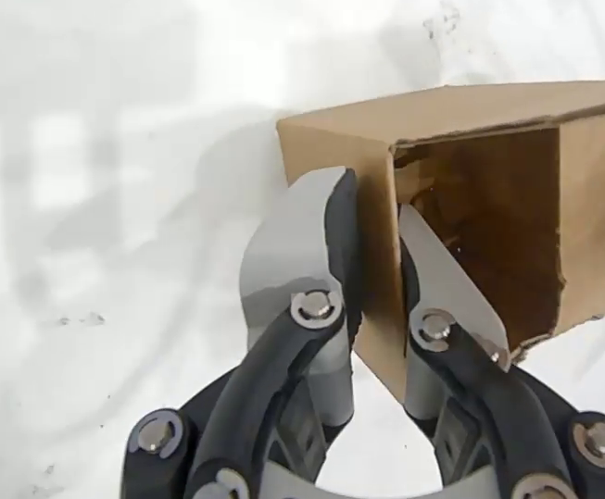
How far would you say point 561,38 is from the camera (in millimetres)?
226

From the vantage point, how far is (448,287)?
9.6cm

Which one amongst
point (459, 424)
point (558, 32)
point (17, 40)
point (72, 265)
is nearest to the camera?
point (459, 424)

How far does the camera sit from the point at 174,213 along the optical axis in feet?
0.533

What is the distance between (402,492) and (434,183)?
0.178 m

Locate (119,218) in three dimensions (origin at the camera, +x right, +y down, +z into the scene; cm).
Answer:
(-6.0, -1.0, 15.5)

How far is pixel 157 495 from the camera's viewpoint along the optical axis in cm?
6.9

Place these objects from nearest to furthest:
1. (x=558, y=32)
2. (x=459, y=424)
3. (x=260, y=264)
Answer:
1. (x=459, y=424)
2. (x=260, y=264)
3. (x=558, y=32)

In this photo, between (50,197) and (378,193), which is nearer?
(378,193)

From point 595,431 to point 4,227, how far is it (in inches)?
6.26

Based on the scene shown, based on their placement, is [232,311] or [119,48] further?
[232,311]

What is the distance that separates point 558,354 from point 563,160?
22.9cm

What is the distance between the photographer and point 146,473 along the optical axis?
7.1 centimetres

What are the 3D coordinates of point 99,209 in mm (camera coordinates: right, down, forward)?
(-65, -13, 152)

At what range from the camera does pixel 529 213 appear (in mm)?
135

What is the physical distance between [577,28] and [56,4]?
261 mm

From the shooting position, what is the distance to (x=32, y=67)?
0.135 m

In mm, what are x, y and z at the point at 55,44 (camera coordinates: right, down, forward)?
(-73, -60, 136)

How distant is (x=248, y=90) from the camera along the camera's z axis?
0.162 meters

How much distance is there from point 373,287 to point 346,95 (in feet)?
0.309

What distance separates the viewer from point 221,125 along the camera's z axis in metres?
0.161

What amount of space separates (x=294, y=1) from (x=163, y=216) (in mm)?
92

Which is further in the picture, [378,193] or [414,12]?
[414,12]
